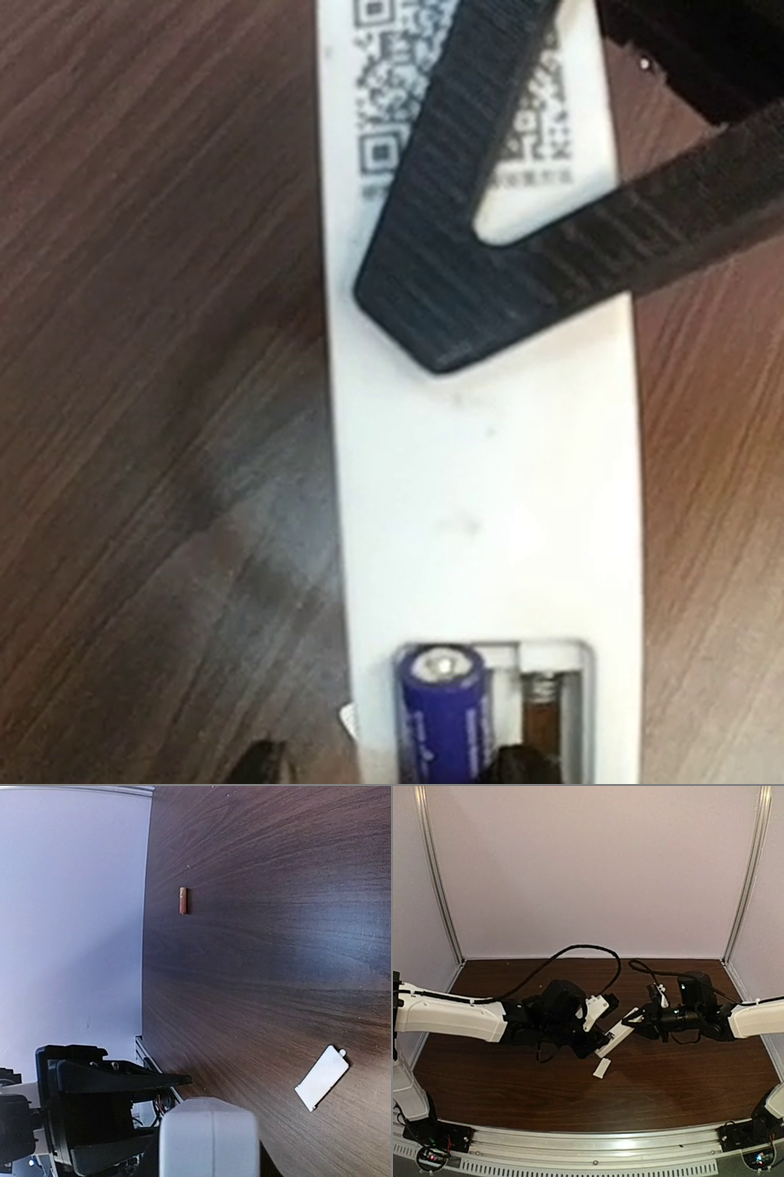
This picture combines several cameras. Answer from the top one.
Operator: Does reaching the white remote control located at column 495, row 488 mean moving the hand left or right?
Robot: right
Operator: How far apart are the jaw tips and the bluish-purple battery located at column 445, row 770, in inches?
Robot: 0.6 in
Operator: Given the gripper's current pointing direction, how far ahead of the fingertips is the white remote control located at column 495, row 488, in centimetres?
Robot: 1.1 cm
